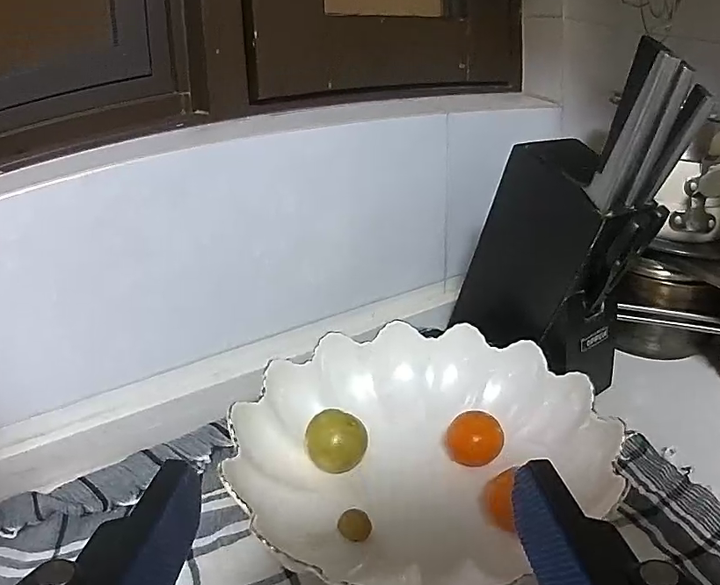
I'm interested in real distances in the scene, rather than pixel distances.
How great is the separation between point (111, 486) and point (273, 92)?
0.375m

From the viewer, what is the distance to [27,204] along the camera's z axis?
0.335m

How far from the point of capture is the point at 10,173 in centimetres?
36.1

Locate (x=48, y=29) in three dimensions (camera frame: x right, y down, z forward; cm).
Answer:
(-29.5, -25.7, 41.1)

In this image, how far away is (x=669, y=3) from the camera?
1.558ft

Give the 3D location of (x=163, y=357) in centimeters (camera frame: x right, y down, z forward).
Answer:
(-16.9, 5.4, 44.2)

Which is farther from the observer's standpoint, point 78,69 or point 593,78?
point 593,78

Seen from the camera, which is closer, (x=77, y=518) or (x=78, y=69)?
(x=77, y=518)

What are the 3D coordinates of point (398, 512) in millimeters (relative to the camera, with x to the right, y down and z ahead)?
(28, 159, 369)

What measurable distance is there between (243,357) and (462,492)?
0.227 meters

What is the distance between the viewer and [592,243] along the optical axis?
38.1 centimetres

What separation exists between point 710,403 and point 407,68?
18.63 inches

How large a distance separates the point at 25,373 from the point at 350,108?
374 millimetres

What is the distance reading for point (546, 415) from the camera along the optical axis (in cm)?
41.3

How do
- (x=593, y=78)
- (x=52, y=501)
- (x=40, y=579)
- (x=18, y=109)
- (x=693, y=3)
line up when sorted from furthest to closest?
(x=593, y=78) > (x=693, y=3) > (x=18, y=109) > (x=52, y=501) > (x=40, y=579)

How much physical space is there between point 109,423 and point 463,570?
1.009 feet

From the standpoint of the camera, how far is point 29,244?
1.133 feet

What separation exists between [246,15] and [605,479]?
1.557 feet

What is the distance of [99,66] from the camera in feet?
1.475

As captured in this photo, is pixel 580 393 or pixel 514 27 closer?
pixel 580 393

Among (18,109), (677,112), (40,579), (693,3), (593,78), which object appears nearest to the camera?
(40,579)

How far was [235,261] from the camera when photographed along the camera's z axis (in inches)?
17.64

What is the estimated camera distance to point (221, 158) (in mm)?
408
